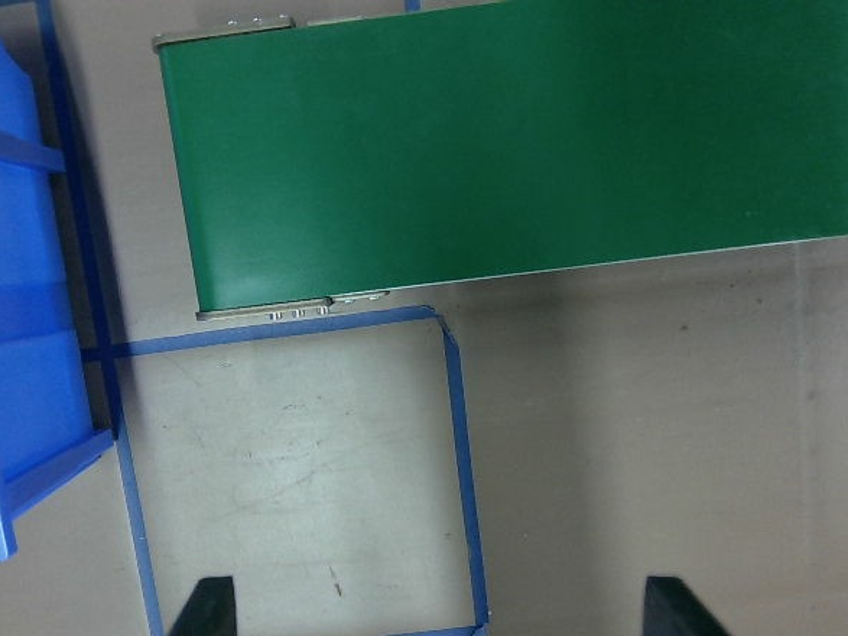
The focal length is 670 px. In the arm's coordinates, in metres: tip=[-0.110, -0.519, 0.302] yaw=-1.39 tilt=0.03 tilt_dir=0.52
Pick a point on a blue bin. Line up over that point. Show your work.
Blue bin: at (12, 434)
Where the gripper would land: (419, 392)
Offset right in the picture ≈ -0.227 m
Offset up in the picture ≈ -0.004 m
Picture right, in the arm's axes = (cos(yaw), sin(yaw)) = (cos(-1.39), sin(-1.39)) = (0.180, -0.984)
Picture up, in the arm's axes = (-sin(yaw), cos(yaw)) = (0.984, 0.180)
Move = offset right × picture right + offset up × picture up = -0.227 × (0.180, -0.984) + (-0.004) × (0.984, 0.180) = (-0.045, 0.223) m
Goal = tip + move = (-0.110, -0.519) + (-0.045, 0.223) = (-0.155, -0.296) m
Length of the move = √((-0.045)² + 0.223²) = 0.227 m
Lined up to begin with (within 0.02 m)? 0.227 ≥ 0.02, so no
